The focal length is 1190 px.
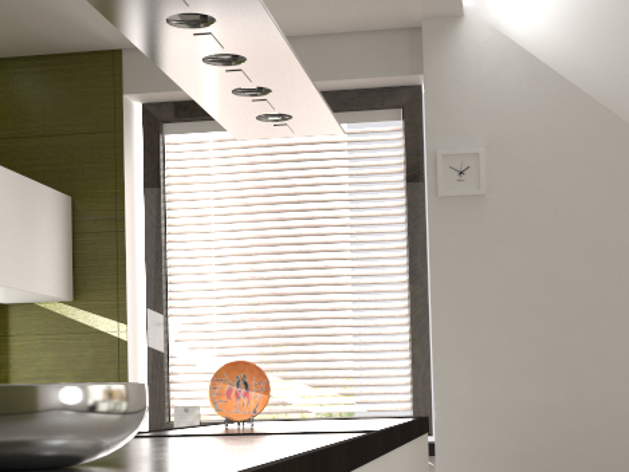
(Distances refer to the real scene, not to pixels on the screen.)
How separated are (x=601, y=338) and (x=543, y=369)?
0.24 meters

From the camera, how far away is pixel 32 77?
16.6ft

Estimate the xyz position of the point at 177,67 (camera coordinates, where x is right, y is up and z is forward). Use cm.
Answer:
(-32, 39, 282)

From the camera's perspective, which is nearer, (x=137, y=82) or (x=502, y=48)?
(x=502, y=48)

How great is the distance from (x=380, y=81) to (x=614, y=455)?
5.74ft

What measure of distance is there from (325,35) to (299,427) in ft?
7.05

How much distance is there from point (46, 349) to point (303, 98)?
223cm

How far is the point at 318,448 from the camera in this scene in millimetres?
1746

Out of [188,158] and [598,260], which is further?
[188,158]

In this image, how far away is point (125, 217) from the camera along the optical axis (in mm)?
4926

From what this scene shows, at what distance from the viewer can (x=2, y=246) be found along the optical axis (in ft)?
13.9

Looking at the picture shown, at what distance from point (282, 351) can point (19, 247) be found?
118cm

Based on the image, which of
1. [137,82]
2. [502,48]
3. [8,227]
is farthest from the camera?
[137,82]

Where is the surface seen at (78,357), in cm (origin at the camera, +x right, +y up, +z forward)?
(-97, -50, 488)

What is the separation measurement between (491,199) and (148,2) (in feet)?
8.05

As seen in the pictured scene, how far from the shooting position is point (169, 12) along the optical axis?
2.43 metres

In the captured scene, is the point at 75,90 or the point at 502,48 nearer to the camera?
the point at 502,48

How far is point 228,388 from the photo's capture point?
344cm

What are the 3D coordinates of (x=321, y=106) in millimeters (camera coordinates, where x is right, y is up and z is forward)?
(18, 344, 3224)

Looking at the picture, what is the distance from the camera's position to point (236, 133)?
352 cm

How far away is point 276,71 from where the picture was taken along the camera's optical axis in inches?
113

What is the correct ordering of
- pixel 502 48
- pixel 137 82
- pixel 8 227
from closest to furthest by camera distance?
pixel 8 227, pixel 502 48, pixel 137 82

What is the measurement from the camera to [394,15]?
15.3ft
